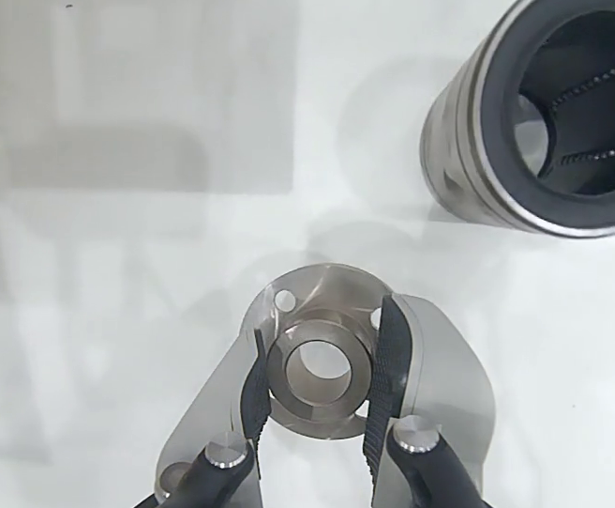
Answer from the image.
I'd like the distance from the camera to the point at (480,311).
roughly 16.9 cm
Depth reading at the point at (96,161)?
roughly 17.4 cm
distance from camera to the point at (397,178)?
roughly 16.5 cm
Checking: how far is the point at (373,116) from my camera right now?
roughly 16.3 cm
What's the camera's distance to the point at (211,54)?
roughly 16.5 cm
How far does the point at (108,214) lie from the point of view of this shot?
roughly 17.7 cm
